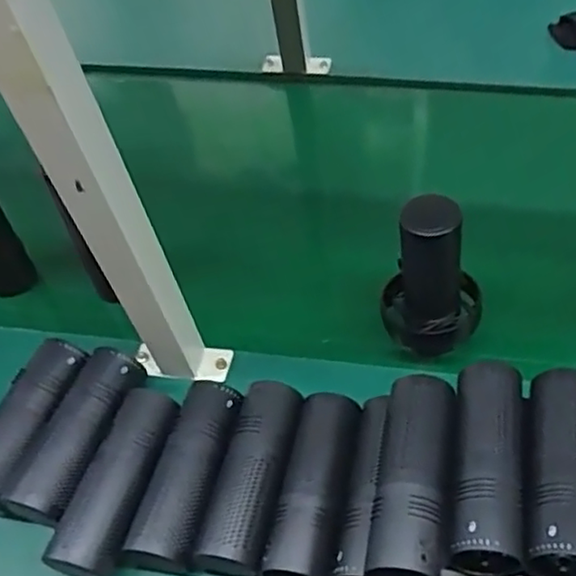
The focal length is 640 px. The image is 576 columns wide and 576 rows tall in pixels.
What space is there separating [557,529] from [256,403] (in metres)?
0.28

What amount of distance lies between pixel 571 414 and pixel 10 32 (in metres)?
0.45

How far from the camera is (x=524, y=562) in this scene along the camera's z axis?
1.372 ft

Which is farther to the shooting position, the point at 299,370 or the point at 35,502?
the point at 299,370

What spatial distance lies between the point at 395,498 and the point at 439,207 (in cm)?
25.7

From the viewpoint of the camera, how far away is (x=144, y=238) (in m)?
0.57

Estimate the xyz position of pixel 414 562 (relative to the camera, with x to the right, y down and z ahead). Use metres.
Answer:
(0.085, 0.186, 0.410)

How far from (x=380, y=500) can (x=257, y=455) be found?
13.2 centimetres

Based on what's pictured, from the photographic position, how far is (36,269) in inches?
31.70

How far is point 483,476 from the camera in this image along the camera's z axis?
1.441 feet

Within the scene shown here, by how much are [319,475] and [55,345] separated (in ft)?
0.98

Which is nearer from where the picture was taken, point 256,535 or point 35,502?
point 256,535

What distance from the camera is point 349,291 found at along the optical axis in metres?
0.75

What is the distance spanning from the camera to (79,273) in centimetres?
79.7

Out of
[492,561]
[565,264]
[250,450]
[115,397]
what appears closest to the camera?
[492,561]

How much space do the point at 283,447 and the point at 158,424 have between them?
12.2cm

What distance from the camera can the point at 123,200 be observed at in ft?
1.74

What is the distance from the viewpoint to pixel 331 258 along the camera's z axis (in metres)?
0.79

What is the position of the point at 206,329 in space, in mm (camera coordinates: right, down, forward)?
(-93, 51, 773)

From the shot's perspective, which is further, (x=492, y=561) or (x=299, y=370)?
(x=299, y=370)

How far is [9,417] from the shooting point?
61.3 centimetres

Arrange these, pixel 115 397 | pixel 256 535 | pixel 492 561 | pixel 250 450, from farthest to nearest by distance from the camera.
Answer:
pixel 115 397, pixel 250 450, pixel 256 535, pixel 492 561

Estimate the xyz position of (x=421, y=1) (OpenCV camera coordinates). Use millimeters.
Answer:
(267, -552, 1325)
